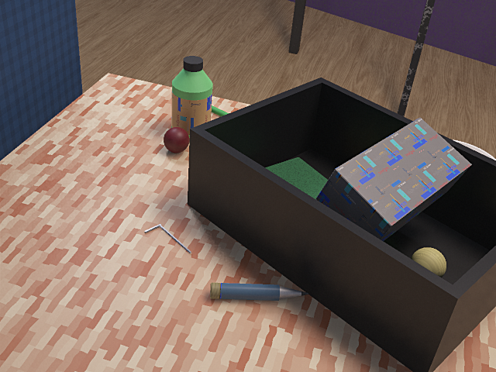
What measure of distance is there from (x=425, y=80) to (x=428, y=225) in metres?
2.512

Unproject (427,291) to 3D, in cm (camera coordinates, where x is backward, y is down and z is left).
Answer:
(-57.7, 10.1, -17.2)

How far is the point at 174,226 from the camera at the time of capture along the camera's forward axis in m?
0.789

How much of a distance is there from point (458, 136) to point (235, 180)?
220.3cm

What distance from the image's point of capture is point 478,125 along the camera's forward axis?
280.4cm

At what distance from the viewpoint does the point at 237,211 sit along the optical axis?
751 millimetres

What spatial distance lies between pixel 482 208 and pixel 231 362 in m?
0.392

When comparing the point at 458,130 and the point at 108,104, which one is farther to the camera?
the point at 458,130

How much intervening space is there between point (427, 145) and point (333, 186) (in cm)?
14.7

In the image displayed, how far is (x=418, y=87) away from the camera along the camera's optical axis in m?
3.086

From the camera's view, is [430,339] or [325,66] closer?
[430,339]

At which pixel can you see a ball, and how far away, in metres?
(176,139), 0.905 metres

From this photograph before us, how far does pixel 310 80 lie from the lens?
3051 millimetres

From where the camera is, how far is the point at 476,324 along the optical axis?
68.3cm

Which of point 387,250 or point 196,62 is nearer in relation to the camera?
point 387,250

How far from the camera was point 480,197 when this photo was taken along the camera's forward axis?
0.782m

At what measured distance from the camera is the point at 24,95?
100.6 centimetres

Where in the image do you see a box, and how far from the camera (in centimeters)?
(394,179), 68.9 centimeters

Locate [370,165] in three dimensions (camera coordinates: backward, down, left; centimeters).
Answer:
(-69.2, -2.4, -14.1)
